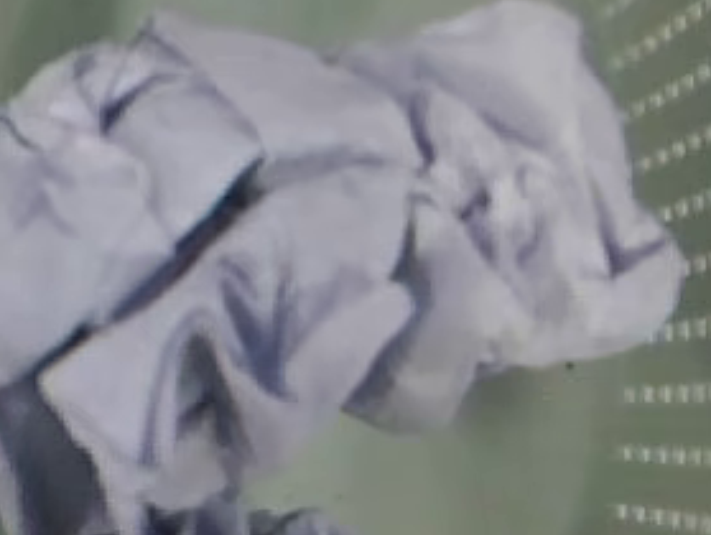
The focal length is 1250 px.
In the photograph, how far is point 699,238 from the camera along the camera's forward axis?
0.222 m

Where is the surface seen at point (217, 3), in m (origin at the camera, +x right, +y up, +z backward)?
(-0.028, 0.053, -0.253)

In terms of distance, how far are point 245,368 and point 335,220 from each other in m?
0.014

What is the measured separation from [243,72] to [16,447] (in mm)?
39

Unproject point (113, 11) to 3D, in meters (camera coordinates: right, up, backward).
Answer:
(-0.049, 0.052, -0.251)

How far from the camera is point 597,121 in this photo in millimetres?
123

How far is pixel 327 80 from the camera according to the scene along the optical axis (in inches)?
4.42

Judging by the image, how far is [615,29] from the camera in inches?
9.72

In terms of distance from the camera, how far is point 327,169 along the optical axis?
105mm

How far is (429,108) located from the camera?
0.362 feet

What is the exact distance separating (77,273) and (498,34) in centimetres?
4.7

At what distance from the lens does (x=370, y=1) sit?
0.256m

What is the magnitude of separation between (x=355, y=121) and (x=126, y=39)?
154mm

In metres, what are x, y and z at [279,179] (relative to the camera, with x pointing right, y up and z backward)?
(-0.006, 0.007, -0.105)

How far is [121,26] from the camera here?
0.250m

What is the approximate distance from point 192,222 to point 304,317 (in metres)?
0.014

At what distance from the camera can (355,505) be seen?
0.239 meters
